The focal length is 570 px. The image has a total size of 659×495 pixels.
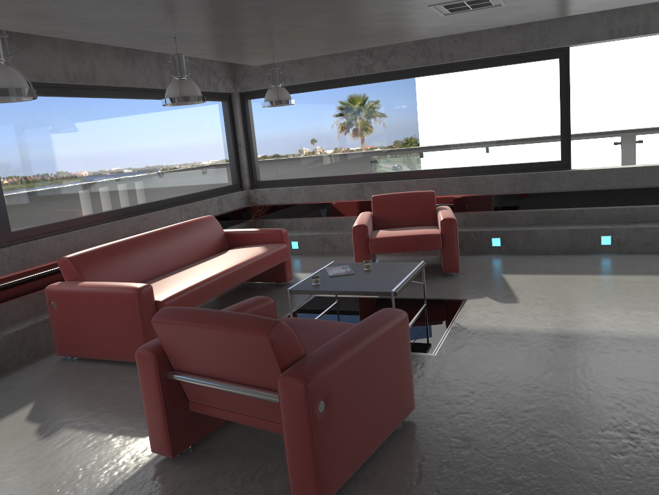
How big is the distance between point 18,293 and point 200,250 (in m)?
1.84

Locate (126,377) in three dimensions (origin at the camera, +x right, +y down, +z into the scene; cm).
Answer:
(-158, 101, 443)

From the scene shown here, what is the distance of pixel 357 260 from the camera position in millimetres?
6538

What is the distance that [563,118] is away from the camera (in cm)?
716

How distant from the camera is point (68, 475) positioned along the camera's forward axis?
10.3 feet

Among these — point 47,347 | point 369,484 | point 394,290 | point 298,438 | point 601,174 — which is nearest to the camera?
point 298,438

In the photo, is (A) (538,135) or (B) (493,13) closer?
(B) (493,13)

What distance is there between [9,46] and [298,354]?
444 centimetres

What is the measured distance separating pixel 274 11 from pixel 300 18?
14.9 inches

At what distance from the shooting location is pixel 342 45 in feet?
20.7

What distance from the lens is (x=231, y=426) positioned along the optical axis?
138 inches

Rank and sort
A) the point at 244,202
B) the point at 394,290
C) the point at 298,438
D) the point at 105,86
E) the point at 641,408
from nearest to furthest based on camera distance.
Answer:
the point at 298,438, the point at 641,408, the point at 394,290, the point at 105,86, the point at 244,202

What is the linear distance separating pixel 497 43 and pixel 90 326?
5724 mm

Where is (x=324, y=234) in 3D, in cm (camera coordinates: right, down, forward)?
(-8, -18, 821)

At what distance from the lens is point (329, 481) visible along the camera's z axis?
8.55 feet

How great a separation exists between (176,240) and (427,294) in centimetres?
271

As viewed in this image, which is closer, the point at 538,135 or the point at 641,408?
the point at 641,408

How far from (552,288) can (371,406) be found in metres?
3.39

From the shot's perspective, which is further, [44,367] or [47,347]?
[47,347]

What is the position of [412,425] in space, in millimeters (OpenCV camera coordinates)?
(482, 1026, 3303)

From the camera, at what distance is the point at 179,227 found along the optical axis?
6.25 metres

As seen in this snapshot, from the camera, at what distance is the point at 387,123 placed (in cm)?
809

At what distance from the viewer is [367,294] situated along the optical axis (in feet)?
15.1
